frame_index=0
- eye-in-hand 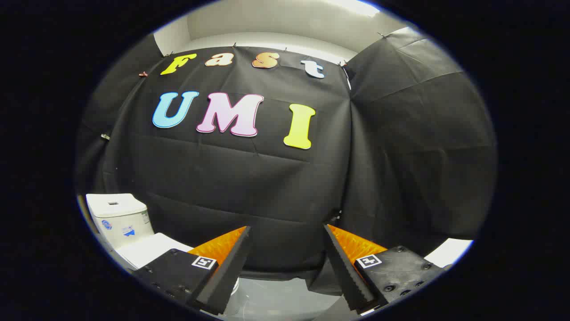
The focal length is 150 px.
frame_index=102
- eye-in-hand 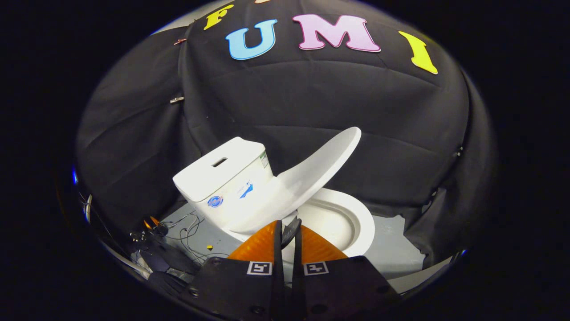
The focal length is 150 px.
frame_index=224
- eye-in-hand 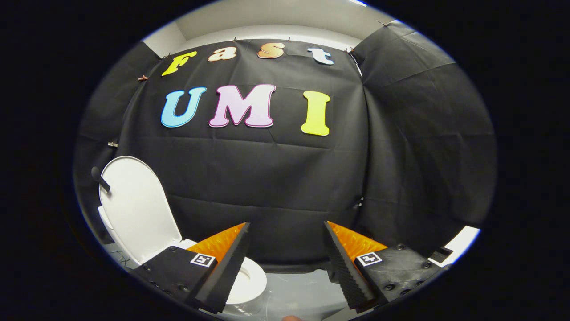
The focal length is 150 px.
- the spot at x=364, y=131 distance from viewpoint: 778 mm
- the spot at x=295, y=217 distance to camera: 742 mm
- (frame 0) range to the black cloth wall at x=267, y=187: 748 mm
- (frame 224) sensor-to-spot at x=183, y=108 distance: 679 mm
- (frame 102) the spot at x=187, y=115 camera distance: 869 mm
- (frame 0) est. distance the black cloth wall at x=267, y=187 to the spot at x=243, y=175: 143 mm
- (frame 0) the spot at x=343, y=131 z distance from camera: 848 mm
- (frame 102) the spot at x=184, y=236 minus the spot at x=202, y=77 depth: 123 mm
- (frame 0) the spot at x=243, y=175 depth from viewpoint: 728 mm
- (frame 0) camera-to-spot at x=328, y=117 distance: 869 mm
